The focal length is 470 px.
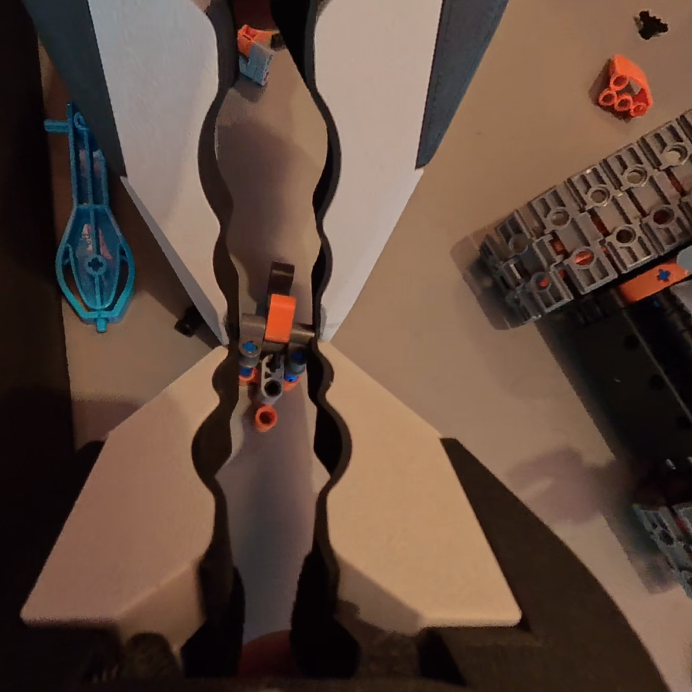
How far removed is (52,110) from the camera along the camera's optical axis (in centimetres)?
18.0

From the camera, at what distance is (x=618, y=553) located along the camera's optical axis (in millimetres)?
194

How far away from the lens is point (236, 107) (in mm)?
210

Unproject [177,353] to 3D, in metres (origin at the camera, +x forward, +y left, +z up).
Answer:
(0.163, 0.062, -0.003)

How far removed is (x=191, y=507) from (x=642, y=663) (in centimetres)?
6.4

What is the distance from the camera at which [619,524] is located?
0.199 meters

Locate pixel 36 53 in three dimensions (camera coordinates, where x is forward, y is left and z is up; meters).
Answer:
(0.180, 0.123, 0.113)

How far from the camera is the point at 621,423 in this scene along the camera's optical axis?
0.204m

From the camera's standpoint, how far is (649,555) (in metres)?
0.198

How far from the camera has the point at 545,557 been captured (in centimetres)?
7.4

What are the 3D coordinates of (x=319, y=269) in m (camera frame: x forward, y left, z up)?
(0.143, 0.010, 0.021)

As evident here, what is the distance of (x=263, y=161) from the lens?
20.5 centimetres

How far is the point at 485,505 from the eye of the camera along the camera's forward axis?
0.082 meters
